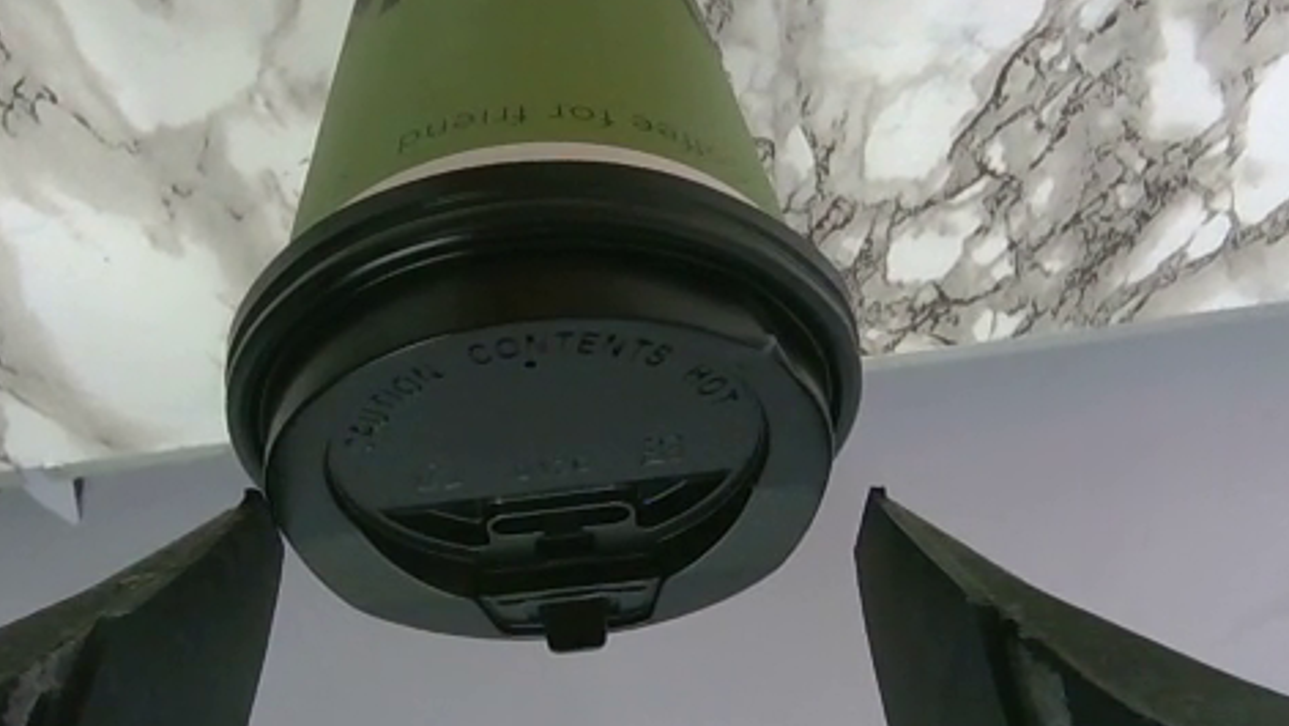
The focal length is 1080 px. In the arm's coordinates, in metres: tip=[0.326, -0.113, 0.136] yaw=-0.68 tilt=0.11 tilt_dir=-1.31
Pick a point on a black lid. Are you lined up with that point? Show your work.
Black lid: pixel (540, 398)
Where the gripper would land: (561, 509)
Offset right in the picture ≈ -0.001 m
Offset up in the picture ≈ 0.026 m
Picture right, in the arm's axes = (cos(yaw), sin(yaw)) = (cos(-0.68), sin(-0.68)) = (0.778, -0.629)
Picture up, in the arm's axes = (-sin(yaw), cos(yaw)) = (0.629, 0.778)
Move = offset right × picture right + offset up × picture up = -0.001 × (0.778, -0.629) + 0.026 × (0.629, 0.778) = (0.016, 0.021) m
New position = tip + move = (0.326, -0.113) + (0.016, 0.021) = (0.342, -0.092) m
Distance to move = √(0.016² + 0.021²) = 0.026 m
Lined up (within 0.02 m)? 0.026 ≥ 0.02, so no
